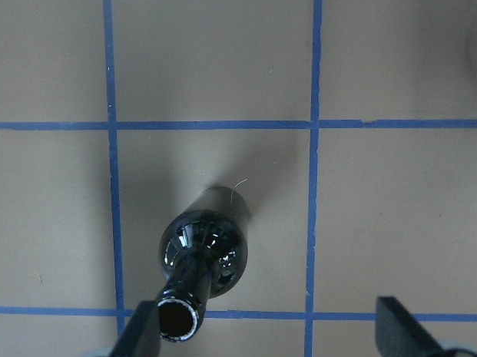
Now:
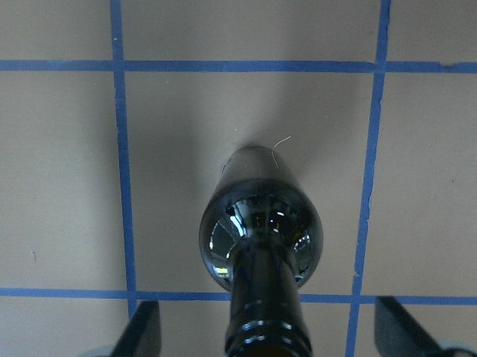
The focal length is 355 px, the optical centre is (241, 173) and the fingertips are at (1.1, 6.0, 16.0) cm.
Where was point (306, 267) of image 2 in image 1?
[231, 274]
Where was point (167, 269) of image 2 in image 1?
[149, 289]
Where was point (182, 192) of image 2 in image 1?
[161, 224]
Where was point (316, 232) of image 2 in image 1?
[241, 249]
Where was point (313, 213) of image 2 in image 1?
[240, 237]
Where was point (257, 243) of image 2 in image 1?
[193, 252]
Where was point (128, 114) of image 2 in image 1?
[119, 162]
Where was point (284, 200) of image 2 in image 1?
[220, 227]
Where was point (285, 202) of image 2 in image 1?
[220, 228]
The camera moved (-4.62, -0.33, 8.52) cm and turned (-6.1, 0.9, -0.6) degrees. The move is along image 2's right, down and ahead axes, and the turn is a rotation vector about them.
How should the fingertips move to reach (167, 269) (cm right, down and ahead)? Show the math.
Match in image 1: (149, 289)
Lens distortion: small
With the camera's turn undone = (149, 289) rotated by (6.1, -0.9, 0.6) degrees = (145, 248)
Parallax in x = 145 - 167 = -22 px
Pixels from centre = 145 - 241 = -96 px
Depth = (focal length * move right - pixels from centre * move ahead) / parallax = (355 * (-4.62) - (-96) * 8.52) / (-22) = (-1640.1 - (-817.92)) / (-22) = -822.18 / (-22) = 37.4 cm
Right of the camera = (x - centre x) * depth / focal length = (167 - 241) * 37.4 / 355 = -7.8 cm
Down from the camera = (y - centre y) * depth / focal length = (269 - 173) * 37.4 / 355 = 10.1 cm
From the fingertips = (right, down, depth) - fingertips = (-7.8, 10.1, 37.4) - (1.1, 6.0, 16.0) = (-8.9, 4.1, 21.4) cm
Between the fingers? no
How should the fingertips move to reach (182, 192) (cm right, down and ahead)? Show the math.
Match in image 1: (161, 224)
Lens distortion: small
With the camera's turn undone = (161, 224) rotated by (6.1, -0.9, 0.6) degrees = (156, 185)
Parallax in x = 156 - 182 = -26 px
Pixels from centre = 156 - 241 = -85 px
Depth = (focal length * move right - pixels from centre * move ahead) / parallax = (355 * (-4.62) - (-85) * 8.52) / (-26) = (-1640.1 - (-724.2)) / (-26) = -915.9 / (-26) = 35.2 cm
Right of the camera = (x - centre x) * depth / focal length = (182 - 241) * 35.2 / 355 = -5.9 cm
Down from the camera = (y - centre y) * depth / focal length = (192 - 173) * 35.2 / 355 = 1.9 cm
From the fingertips = (right, down, depth) - fingertips = (-5.9, 1.9, 35.2) - (1.1, 6.0, 16.0) = (-7.0, -4.1, 19.2) cm
Between the fingers? no
